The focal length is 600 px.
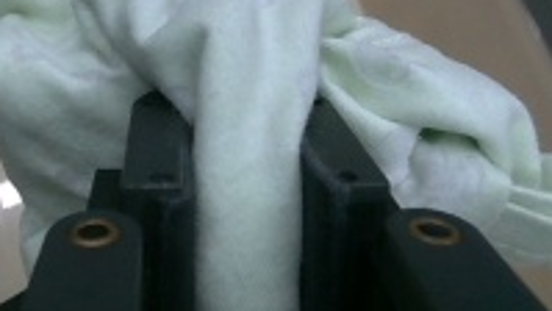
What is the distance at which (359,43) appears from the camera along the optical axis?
10.2 centimetres

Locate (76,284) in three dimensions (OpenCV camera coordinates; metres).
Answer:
(-0.020, 0.013, 0.060)

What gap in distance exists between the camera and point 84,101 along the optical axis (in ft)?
0.334

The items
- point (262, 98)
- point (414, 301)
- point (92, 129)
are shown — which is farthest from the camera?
point (92, 129)

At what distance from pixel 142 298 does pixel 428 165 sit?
5.6cm

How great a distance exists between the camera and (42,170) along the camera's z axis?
117mm

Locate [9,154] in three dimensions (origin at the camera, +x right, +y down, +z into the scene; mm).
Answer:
(-54, 0, 116)

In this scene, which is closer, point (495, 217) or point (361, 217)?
point (361, 217)

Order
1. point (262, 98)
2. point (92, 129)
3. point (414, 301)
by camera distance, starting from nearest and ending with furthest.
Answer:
point (414, 301) → point (262, 98) → point (92, 129)

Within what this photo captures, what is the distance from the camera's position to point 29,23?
0.345ft

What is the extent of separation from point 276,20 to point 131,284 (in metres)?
0.050

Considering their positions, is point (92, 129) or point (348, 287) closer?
point (348, 287)

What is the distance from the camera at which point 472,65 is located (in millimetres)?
213

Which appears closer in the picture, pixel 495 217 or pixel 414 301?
pixel 414 301

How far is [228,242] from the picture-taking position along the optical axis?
0.081 metres

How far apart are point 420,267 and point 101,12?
66 mm

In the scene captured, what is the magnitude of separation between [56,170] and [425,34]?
15.9 centimetres

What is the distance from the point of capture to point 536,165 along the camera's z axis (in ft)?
0.362

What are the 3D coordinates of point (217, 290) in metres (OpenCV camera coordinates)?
(-0.008, 0.017, 0.080)

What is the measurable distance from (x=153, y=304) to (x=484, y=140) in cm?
5.9

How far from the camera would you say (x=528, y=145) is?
10.9 centimetres

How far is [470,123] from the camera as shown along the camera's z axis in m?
0.101
